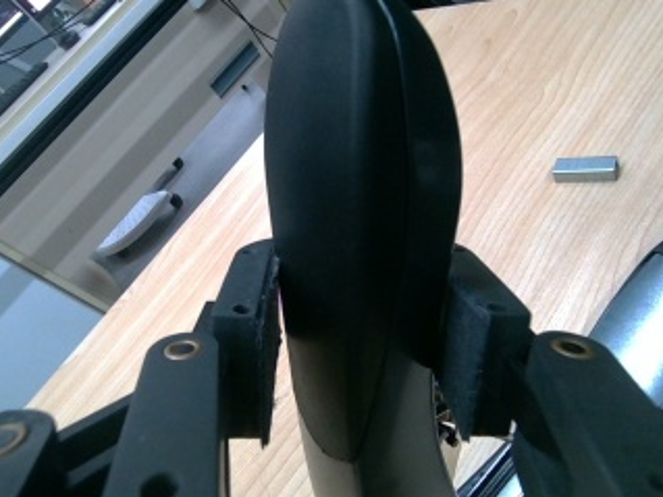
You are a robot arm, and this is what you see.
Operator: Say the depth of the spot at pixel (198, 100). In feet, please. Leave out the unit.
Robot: 5.0
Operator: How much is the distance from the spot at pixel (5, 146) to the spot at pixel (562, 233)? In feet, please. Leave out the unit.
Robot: 3.9
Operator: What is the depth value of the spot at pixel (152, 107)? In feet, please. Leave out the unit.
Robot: 4.7
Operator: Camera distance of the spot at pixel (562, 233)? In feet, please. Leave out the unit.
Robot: 1.0
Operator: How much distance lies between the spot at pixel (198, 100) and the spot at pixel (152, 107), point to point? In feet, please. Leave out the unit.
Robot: 0.5
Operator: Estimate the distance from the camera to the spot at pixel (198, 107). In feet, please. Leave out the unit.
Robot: 5.0
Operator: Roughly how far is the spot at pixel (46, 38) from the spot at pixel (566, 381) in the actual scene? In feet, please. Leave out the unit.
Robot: 6.5
